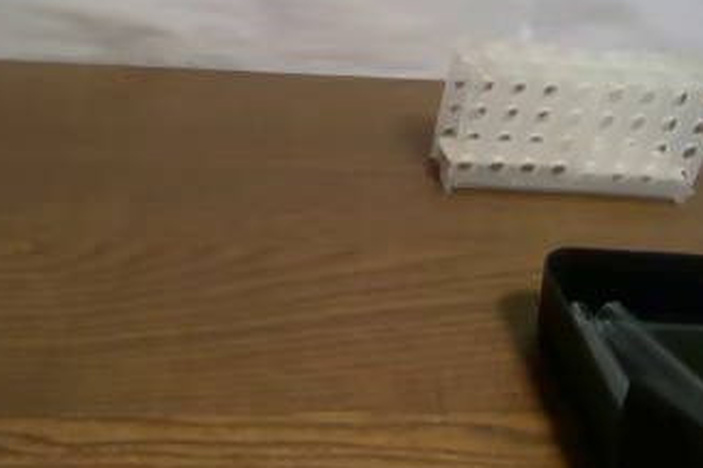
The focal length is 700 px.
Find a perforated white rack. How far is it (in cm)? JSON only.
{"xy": [566, 119], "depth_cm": 46.8}
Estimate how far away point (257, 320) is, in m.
0.36
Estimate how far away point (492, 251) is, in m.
0.43
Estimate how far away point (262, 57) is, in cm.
63.3
